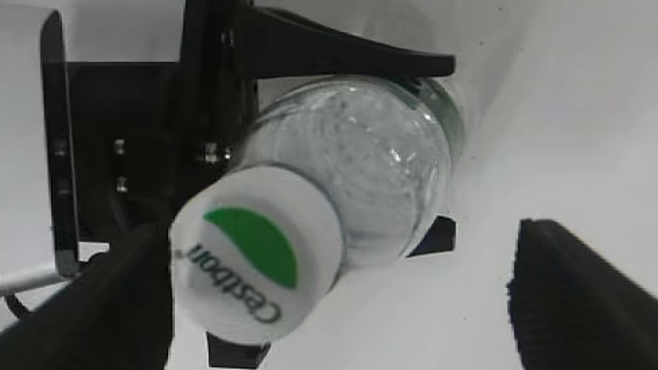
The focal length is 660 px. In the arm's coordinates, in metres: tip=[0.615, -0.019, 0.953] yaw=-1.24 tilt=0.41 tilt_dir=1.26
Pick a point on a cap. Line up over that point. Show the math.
Cap: pixel (253, 254)
Going straight down, the gripper lands at: (385, 221)
Offset right in the image ≈ -0.014 m
Offset up in the image ≈ 0.005 m (measured in the arm's xy plane; from this camera angle, the point appears below the landing spot)
Image right, in the arm's axes = (cos(yaw), sin(yaw)) = (cos(-1.24), sin(-1.24)) = (0.325, -0.946)
Image up, in the arm's axes = (-sin(yaw), cos(yaw)) = (0.946, 0.325)
Move = offset right × image right + offset up × image up = -0.014 × (0.325, -0.946) + 0.005 × (0.946, 0.325) = (0.000, 0.015) m
Target = tip + move = (0.615, -0.019) + (0.000, 0.015) = (0.615, -0.004) m
Distance to move = √(0.000² + 0.015²) = 0.015 m
Lined up to begin with (within 0.02 m)? 0.015 < 0.02, so yes
